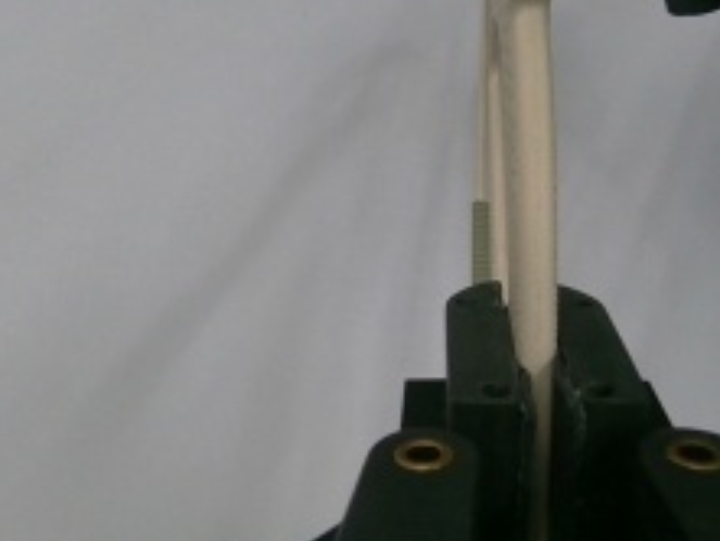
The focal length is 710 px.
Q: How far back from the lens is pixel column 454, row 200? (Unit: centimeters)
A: 28.3 centimeters.
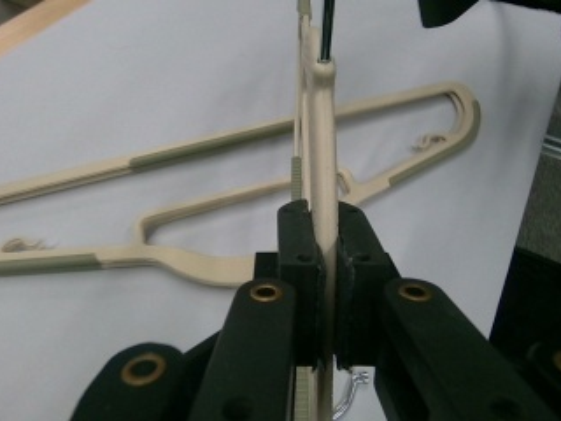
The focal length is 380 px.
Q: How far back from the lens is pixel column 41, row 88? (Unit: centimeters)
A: 35.3 centimeters.
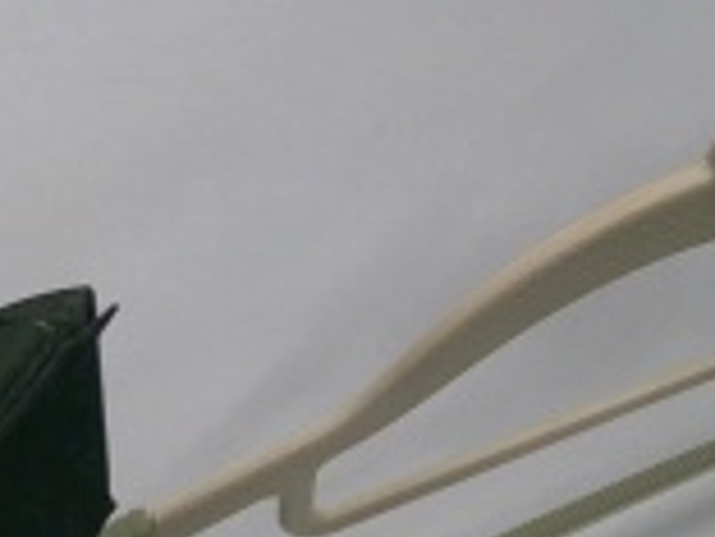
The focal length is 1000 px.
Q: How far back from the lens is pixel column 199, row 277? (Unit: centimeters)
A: 34.0 centimeters.
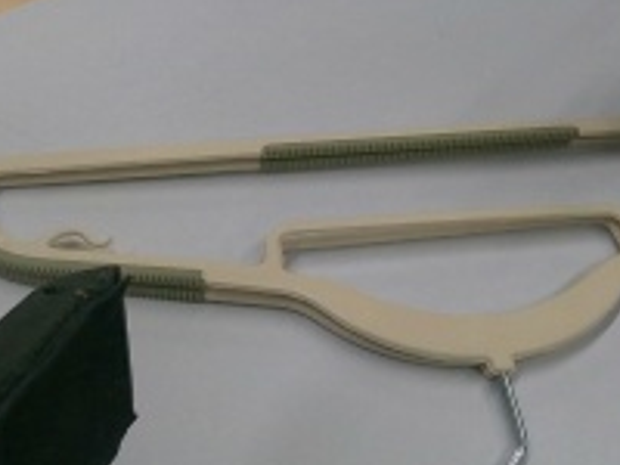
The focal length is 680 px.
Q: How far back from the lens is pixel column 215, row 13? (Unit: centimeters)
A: 42.7 centimeters.
